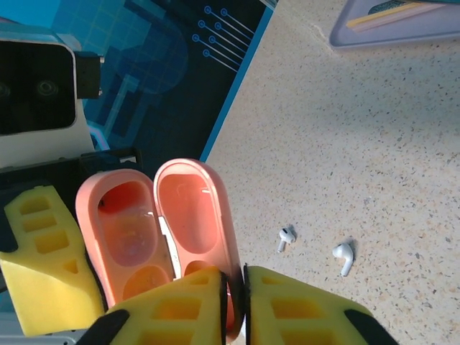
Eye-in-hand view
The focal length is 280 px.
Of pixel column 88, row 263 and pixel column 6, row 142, pixel column 6, row 142 is higher.
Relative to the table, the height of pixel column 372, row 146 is 0.0 centimetres.
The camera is 26.4 centimetres above the table.
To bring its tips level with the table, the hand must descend 20.8 centimetres.
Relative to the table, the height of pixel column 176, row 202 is 23.5 centimetres.
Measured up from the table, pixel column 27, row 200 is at 27.5 centimetres.
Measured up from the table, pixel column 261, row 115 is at 0.0 centimetres.
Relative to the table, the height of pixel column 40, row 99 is 28.7 centimetres.
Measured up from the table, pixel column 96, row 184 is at 25.7 centimetres.
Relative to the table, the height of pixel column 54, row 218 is 26.4 centimetres.
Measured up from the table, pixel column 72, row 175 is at 26.4 centimetres.
